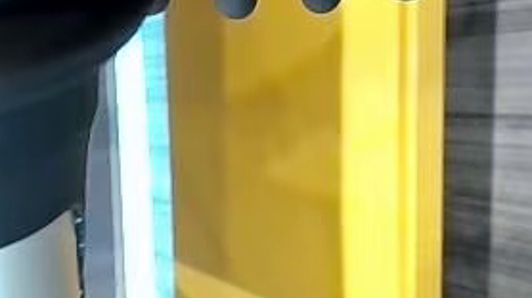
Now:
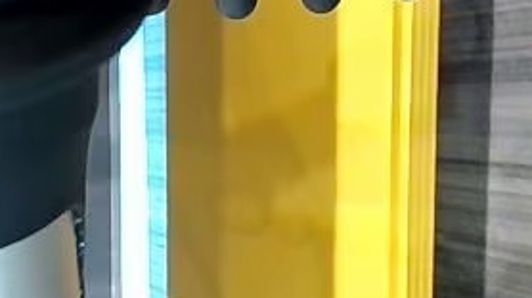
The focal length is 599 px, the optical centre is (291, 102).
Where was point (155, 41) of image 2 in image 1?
hidden
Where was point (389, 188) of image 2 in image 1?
[395, 137]
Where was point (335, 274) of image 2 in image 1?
[342, 227]
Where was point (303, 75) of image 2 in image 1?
[305, 29]
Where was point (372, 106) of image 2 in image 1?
[376, 56]
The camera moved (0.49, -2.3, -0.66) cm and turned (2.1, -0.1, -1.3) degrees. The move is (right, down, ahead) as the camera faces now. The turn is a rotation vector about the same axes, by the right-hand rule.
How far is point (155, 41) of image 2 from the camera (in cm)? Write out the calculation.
Same point in image 1: hidden, so can't triangulate
Estimated depth ≈ 119.9 cm
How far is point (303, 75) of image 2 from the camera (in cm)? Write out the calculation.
Same point in image 1: (305, 29)
Lens distortion: small
Without the rotation = (305, 29) rotated by (-2.1, 0.1, 1.3) degrees = (307, 52)
Shift in y = 52 - 75 = -23 px
Pixels from centre = 52 - 102 = -50 px
Depth = (focal length · move down - pixels from centre · move ahead) / shift = (599 · (-2.3) - (-50) · (-0.66)) / (-23) = (-1377.7 - 33) / (-23) = -1410.7 / (-23) = 61.3 cm
